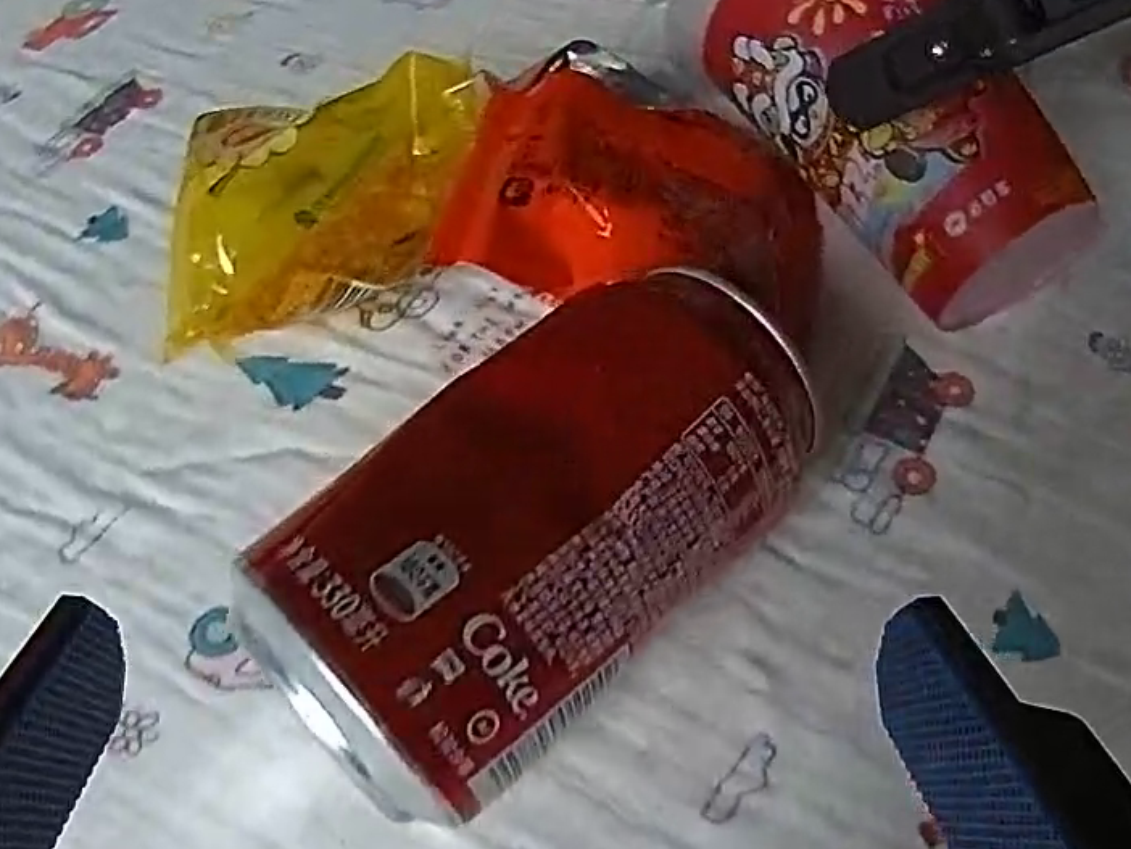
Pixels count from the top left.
### To reach the crushed red Coke can at (461, 590) starting at the red printed paper cup at (972, 205), which would be the wrong way to move in the image, right or left?
1. right
2. left
1

### If the red printed paper cup at (972, 205) and the crushed red Coke can at (461, 590) were swept rightward together in the camera's view, which of the crushed red Coke can at (461, 590) or the red printed paper cup at (972, 205) would be at the back, liable to be bumped from behind?
1. the red printed paper cup
2. the crushed red Coke can
2

